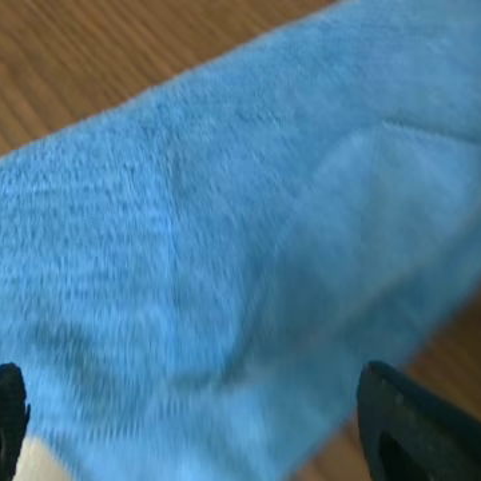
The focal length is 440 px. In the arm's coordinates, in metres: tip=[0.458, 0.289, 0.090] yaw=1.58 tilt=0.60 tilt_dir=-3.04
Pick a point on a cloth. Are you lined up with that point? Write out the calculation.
Cloth: at (233, 241)
Where the gripper would land if it went straight down: (201, 356)
Error right in the image: about 0.014 m
Error up in the image: about 0.050 m
Image right, in the arm's axes = (cos(yaw), sin(yaw)) = (cos(1.58), sin(1.58)) = (-0.009, 1.000)
Image up, in the arm's axes = (-sin(yaw), cos(yaw)) = (-1.000, -0.009)
Move = error right * image right + error up * image up = 0.014 * (-0.009, 1.000) + 0.050 * (-1.000, -0.009) = (-0.050, 0.014) m
Goal = tip + move = (0.458, 0.289) + (-0.050, 0.014) = (0.408, 0.303) m
Distance to move = sqrt((-0.050)^2 + 0.014^2) = 0.052 m
Lined up (within 0.02 m)? 0.052 >= 0.02, so no
